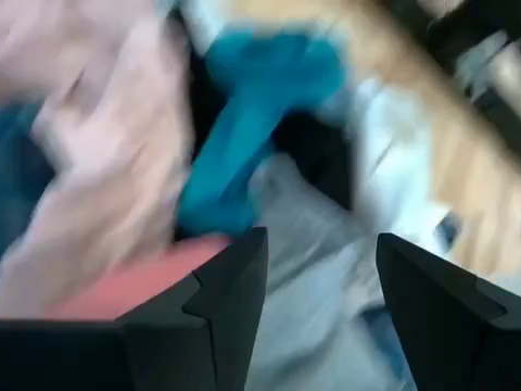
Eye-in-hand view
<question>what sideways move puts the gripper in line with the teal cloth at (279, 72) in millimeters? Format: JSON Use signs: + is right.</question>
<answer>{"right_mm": -13}</answer>
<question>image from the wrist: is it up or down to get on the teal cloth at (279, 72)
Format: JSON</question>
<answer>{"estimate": "up"}</answer>
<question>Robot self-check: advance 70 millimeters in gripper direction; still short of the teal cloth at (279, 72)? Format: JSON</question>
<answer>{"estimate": true}</answer>
